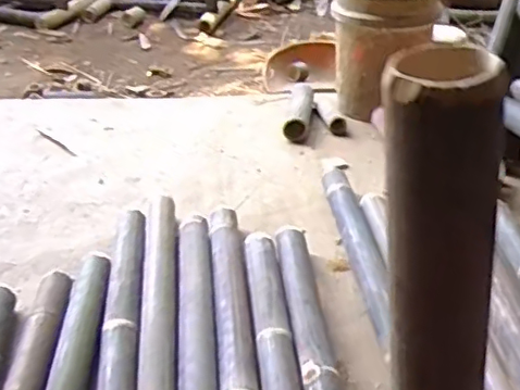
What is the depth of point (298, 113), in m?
1.81
